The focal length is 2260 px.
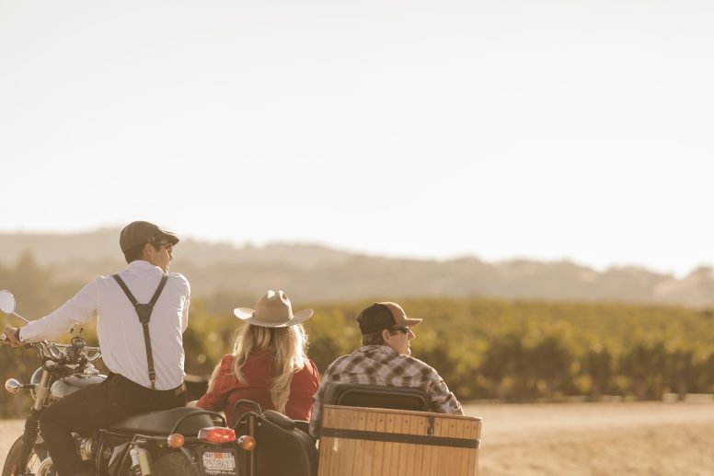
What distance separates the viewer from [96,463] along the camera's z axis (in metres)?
12.7

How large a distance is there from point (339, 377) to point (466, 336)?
56.8m

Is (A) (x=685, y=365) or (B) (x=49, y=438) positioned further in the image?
(A) (x=685, y=365)

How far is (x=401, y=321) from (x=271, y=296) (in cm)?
120

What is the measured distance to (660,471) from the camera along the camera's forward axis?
3344 centimetres

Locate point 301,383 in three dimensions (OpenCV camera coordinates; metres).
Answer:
(-0.34, 0.89, 13.91)

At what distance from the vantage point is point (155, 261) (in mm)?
13016

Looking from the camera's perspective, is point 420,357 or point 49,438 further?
point 420,357

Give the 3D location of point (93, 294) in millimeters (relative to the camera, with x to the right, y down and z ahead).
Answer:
(-1445, 308, 12406)

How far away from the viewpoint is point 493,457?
31172mm

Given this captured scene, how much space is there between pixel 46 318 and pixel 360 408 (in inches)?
74.4

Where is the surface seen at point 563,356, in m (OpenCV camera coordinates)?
(4.73, 2.72, 51.81)

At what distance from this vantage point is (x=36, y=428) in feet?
44.9

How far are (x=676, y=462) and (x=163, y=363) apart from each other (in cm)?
2380

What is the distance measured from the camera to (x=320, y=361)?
43906 mm

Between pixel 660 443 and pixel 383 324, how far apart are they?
25092mm

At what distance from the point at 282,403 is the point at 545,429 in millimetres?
24371

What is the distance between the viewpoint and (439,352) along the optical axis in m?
47.3

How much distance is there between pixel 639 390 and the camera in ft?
182

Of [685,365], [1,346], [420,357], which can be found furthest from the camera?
[685,365]

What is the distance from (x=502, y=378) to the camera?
5150cm

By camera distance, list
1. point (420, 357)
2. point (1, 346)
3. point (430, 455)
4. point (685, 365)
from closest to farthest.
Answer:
point (430, 455)
point (1, 346)
point (420, 357)
point (685, 365)
